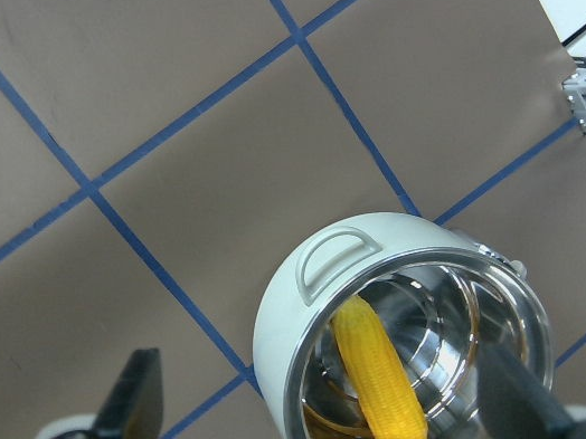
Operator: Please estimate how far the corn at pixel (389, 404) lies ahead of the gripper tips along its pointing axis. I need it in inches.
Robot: 11.2in.
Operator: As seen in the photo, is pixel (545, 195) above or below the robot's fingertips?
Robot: Above.
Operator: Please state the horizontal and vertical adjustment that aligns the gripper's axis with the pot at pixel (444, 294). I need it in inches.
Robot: Right: 6.0in / down: 3.8in.
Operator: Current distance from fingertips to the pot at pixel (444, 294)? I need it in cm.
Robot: 37.8cm.
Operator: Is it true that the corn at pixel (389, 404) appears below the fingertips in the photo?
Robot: Yes.
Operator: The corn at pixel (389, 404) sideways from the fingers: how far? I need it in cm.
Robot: Right: 9.0cm.
